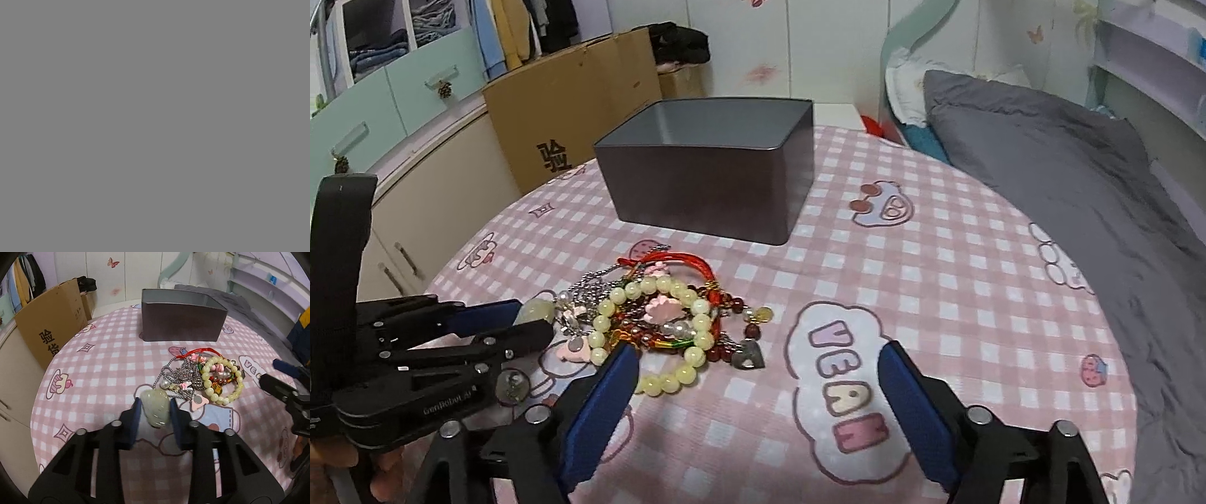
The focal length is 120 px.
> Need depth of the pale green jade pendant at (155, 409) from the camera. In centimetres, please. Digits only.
11.5
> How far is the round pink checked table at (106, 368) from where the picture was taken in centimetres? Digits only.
15.4
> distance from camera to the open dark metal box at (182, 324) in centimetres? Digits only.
17.1
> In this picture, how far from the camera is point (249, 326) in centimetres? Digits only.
70.9
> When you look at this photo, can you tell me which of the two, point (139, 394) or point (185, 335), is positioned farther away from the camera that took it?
point (185, 335)
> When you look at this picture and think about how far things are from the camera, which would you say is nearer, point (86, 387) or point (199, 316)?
point (86, 387)
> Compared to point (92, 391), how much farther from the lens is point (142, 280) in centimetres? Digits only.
90.1
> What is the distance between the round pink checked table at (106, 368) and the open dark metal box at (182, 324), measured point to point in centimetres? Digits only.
12.9
